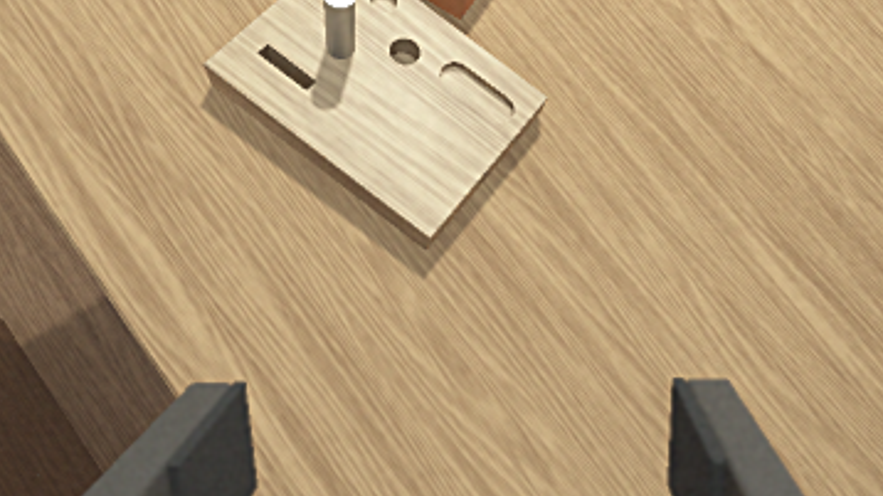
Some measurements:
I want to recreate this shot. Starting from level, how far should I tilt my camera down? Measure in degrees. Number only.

72

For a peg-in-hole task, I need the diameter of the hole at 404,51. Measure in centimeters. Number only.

1.6

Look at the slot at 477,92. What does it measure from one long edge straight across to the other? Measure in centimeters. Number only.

1.8

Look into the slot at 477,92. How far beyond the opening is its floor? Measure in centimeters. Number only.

0.5

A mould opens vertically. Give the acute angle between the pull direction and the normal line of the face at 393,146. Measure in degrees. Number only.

0

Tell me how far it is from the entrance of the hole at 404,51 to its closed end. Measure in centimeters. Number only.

1.4

